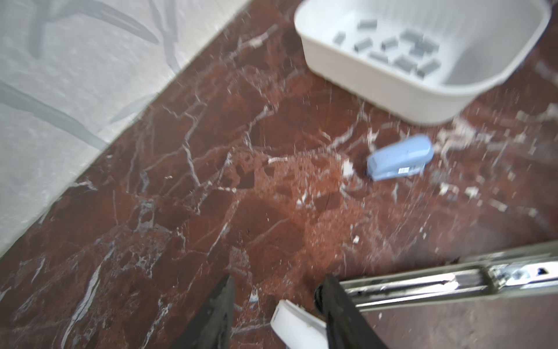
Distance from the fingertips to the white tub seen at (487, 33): 361 mm.
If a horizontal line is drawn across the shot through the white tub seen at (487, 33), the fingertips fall below it.
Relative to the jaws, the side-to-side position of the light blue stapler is 126 mm right.
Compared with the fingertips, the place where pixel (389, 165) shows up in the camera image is higher.
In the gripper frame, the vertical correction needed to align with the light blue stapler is 9 mm up.
